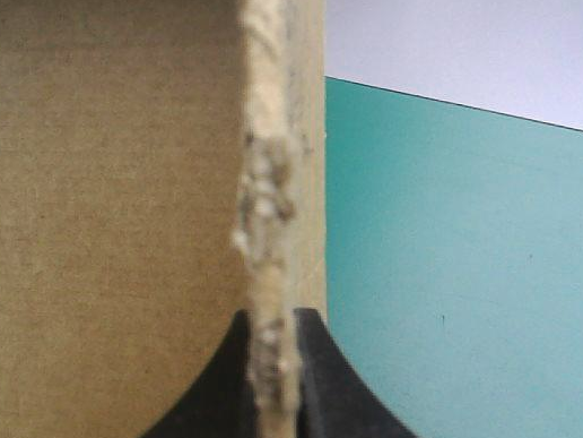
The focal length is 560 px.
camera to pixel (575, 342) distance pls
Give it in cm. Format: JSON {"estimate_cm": 41.3}
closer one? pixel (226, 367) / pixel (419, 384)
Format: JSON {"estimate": "pixel (226, 367)"}
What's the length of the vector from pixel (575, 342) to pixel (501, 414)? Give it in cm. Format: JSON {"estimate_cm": 7.7}
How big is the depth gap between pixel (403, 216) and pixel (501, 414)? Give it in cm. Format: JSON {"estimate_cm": 9.2}
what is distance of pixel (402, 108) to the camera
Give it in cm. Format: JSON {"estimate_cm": 55.2}
